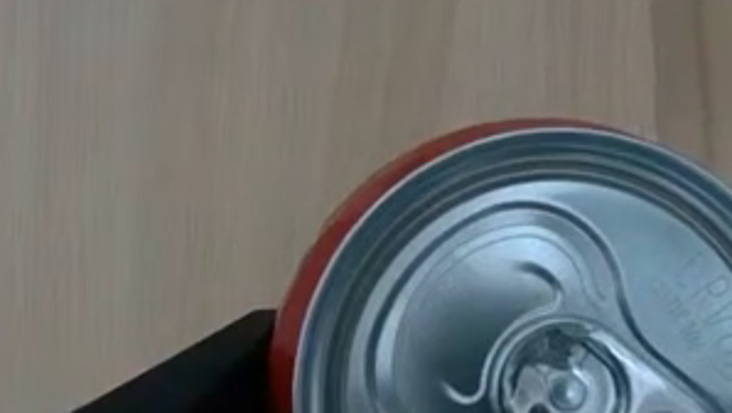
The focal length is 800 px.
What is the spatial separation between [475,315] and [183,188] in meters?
0.151

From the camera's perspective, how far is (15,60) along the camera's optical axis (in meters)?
0.236

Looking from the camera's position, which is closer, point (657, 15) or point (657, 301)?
point (657, 301)

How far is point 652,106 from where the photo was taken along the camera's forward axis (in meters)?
0.202

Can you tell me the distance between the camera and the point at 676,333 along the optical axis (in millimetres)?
79

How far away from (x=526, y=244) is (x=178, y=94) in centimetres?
16.1

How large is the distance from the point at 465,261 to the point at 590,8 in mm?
149

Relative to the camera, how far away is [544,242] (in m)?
0.082

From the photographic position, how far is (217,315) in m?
0.212

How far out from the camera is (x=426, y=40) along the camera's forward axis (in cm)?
21.6

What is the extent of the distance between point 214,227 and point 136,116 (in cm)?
3.8

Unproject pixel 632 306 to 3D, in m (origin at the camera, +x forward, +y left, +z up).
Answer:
(0.080, -0.028, -0.010)

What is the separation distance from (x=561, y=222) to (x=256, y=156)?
0.145m

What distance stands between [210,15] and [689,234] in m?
0.175

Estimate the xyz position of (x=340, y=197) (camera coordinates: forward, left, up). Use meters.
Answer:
(0.212, 0.006, 0.002)

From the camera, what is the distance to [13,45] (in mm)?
237

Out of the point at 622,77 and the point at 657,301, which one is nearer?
the point at 657,301

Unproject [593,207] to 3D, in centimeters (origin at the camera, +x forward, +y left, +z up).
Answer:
(8.2, -2.4, 0.0)

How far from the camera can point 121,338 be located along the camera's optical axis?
8.48 inches

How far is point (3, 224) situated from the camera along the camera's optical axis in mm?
227

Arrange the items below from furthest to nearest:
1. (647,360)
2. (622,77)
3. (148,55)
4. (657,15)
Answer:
(657,15), (148,55), (622,77), (647,360)

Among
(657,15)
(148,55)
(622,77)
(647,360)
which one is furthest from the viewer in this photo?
(657,15)

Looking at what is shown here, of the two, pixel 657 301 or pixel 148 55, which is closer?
pixel 657 301
